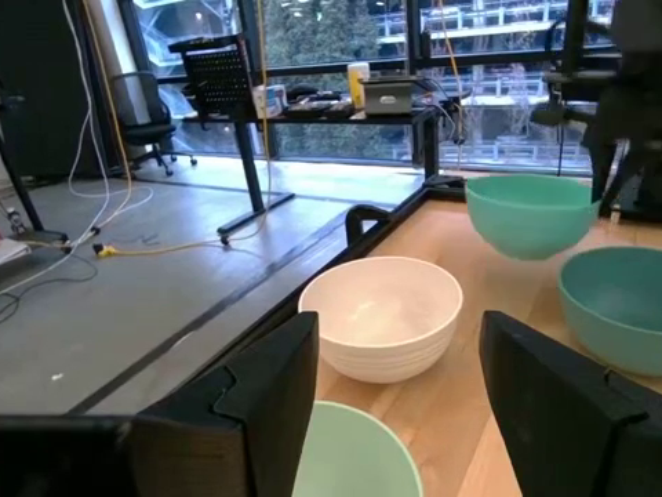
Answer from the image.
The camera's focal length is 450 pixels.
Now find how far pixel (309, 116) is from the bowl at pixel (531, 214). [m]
1.950 meters.
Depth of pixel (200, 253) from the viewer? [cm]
284.0 centimeters.
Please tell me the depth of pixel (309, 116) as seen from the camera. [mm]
2254 millimeters.
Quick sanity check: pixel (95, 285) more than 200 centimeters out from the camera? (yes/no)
Yes.
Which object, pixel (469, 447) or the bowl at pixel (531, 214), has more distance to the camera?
The bowl at pixel (531, 214).
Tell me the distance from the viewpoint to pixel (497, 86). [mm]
2987 millimeters.
